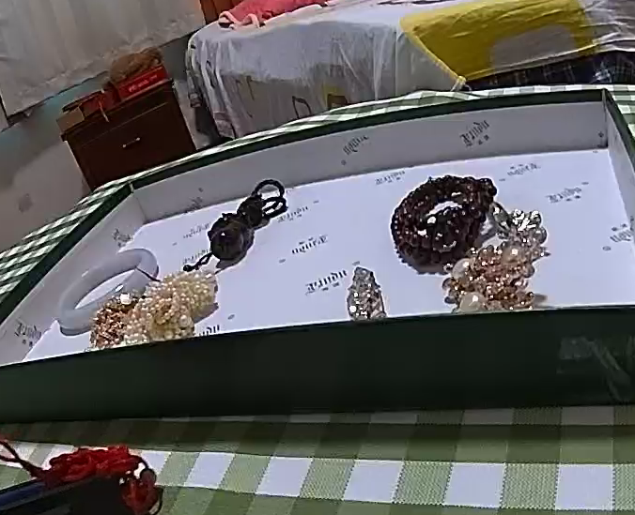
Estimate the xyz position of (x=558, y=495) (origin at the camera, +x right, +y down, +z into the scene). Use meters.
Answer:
(0.059, 0.057, 0.123)

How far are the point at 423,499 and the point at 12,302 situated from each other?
0.906 ft

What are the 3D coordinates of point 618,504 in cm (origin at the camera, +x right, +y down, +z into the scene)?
(7.2, 5.7, 11.4)

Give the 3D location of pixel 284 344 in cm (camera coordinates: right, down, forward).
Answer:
(-1.0, 2.5, 16.4)

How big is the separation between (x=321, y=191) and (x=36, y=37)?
231.0 centimetres

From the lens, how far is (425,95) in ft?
1.668

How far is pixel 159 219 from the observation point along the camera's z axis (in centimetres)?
42.0

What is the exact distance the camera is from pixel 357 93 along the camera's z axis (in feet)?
2.291

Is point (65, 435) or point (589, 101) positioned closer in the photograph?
point (65, 435)

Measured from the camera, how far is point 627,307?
0.404 feet

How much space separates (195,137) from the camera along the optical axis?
2.417 metres

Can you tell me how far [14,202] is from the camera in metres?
2.378

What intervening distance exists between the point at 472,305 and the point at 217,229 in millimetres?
173

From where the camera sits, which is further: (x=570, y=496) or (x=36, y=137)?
(x=36, y=137)

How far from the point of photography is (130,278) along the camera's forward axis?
324 millimetres

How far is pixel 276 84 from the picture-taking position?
3.410ft

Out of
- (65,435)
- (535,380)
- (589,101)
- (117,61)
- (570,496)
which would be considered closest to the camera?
(570,496)

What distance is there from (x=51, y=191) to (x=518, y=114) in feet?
8.218

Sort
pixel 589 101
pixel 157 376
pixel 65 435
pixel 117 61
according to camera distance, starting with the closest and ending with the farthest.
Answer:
1. pixel 157 376
2. pixel 65 435
3. pixel 589 101
4. pixel 117 61

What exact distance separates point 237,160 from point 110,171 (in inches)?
76.86

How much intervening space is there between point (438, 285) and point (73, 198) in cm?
255.3

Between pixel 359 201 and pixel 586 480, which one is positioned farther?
pixel 359 201

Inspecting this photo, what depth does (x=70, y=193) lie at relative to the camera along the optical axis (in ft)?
8.063
